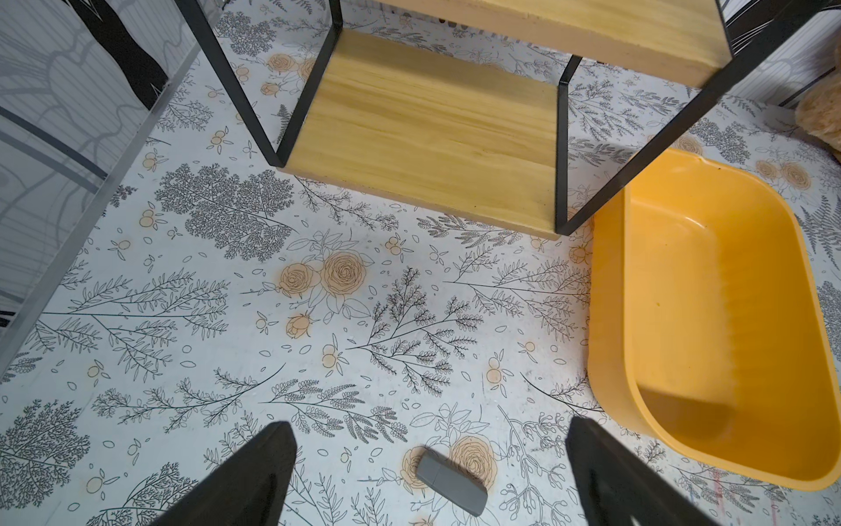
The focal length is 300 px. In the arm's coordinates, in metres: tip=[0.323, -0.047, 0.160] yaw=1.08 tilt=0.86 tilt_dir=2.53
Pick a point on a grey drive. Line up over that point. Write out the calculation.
Grey drive: pixel (450, 480)
Going straight down, the gripper lands at: (399, 407)
Offset right in the image ≈ 0.039 m
Offset up in the image ≈ -0.045 m
Image right, in the arm's axes = (cos(yaw), sin(yaw)) = (cos(1.08), sin(1.08)) = (0.471, 0.882)
Image up, in the arm's axes = (-sin(yaw), cos(yaw)) = (-0.882, 0.471)
Move = offset right × image right + offset up × image up = 0.039 × (0.471, 0.882) + (-0.045) × (-0.882, 0.471) = (0.058, 0.013) m
Target = tip + move = (0.323, -0.047) + (0.058, 0.013) = (0.381, -0.034) m
Length of the move = √(0.058² + 0.013²) = 0.059 m
Already lined up (within 0.02 m)? 0.059 ≥ 0.02, so no
